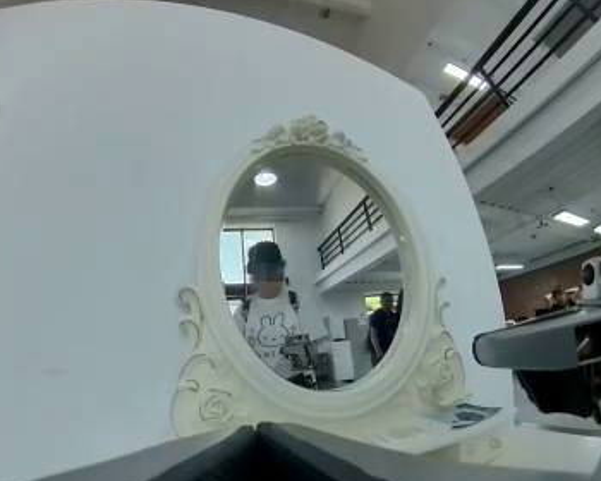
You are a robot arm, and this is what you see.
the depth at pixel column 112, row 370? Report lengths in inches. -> Pixel column 112, row 370 sits about 14.0 inches away.
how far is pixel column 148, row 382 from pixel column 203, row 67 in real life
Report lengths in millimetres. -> Looks like 886 millimetres.
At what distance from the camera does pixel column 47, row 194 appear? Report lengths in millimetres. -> 453 millimetres, roughly.
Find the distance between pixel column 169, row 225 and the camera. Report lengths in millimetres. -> Somewhere near 495 millimetres.
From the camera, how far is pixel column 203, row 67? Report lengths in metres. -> 0.734 metres from the camera.
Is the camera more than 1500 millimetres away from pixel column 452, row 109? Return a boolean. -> True
